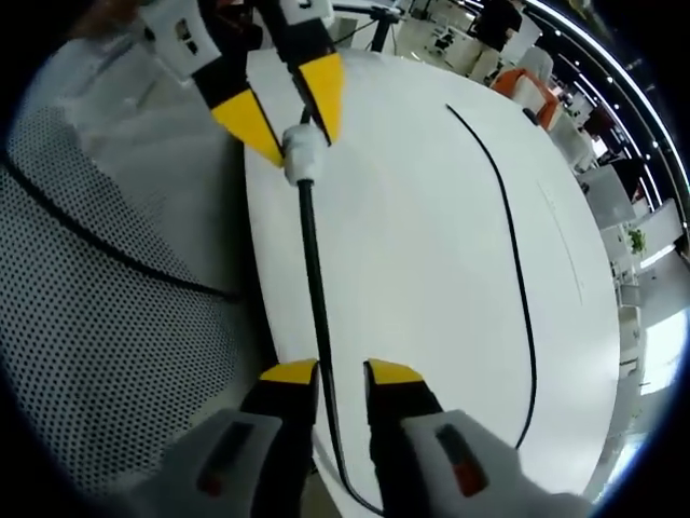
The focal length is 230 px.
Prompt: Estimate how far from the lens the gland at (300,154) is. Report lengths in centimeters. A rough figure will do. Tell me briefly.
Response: The depth of the gland at (300,154) is 10 centimeters.

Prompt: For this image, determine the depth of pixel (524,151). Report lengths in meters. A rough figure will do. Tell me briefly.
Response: In camera coordinates, pixel (524,151) has a depth of 0.39 meters.

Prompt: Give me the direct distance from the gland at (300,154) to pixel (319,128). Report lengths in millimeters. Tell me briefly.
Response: The Euclidean distance from the gland at (300,154) to pixel (319,128) measures 19 millimeters.

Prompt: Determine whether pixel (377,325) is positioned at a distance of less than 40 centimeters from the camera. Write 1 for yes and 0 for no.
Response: 1

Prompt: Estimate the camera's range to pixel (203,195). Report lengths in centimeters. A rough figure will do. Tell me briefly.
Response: The range from the camera to pixel (203,195) is 19 centimeters.

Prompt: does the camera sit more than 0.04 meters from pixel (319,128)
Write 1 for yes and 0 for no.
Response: 1

